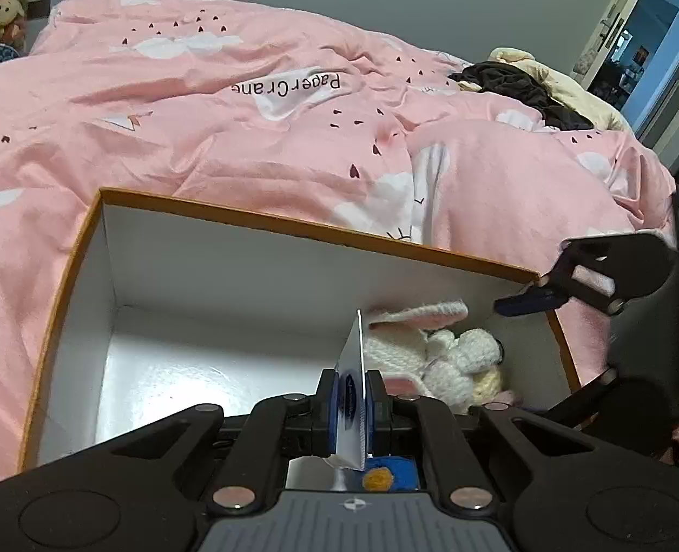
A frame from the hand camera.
what is distance of the orange-rimmed box @ <298, 225> to the camera
Round it. 22cm
Distance of the pink duvet @ <190, 101> relative to the orange-rimmed box @ <298, 225>? Round it. 37cm
which one closer to camera, the spot at pixel <439, 136> or the spot at pixel <363, 503>? the spot at pixel <363, 503>
Depth ordering question: the spot at pixel <256, 485> in front of the pink duvet @ <190, 101> relative to the camera? Yes or no? yes
How far away from the viewer does the spot at pixel <633, 190> sit? Round it. 52cm
Which object lies further away from the lens, the spot at pixel <158, 240> or the spot at pixel <52, 132>? the spot at pixel <52, 132>
